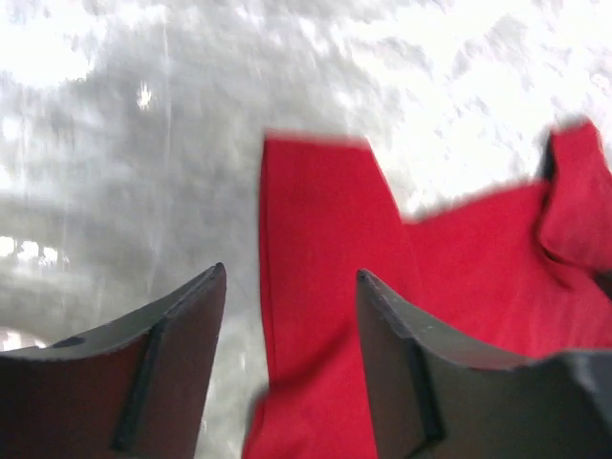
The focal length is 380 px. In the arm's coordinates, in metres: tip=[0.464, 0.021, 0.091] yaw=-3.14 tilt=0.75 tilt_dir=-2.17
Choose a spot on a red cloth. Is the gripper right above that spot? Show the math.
Red cloth: at (504, 265)
Where the gripper would land: (233, 229)
Gap right in the picture ≈ 0.246 m
Gap up in the picture ≈ -0.061 m
Picture right, in the arm's axes = (cos(yaw), sin(yaw)) = (cos(-3.14), sin(-3.14)) = (-1.000, -0.002)
Picture up, in the arm's axes = (-sin(yaw), cos(yaw)) = (0.002, -1.000)
Move = gap right · picture right + gap up · picture up = 0.246 · (-1.000, -0.002) + (-0.061) · (0.002, -1.000) = (-0.246, 0.061) m
New position = tip + move = (0.464, 0.021) + (-0.246, 0.061) = (0.218, 0.082) m
Length of the move = √((-0.246)² + 0.061²) = 0.253 m
Lined up (within 0.02 m)? 0.253 ≥ 0.02, so no
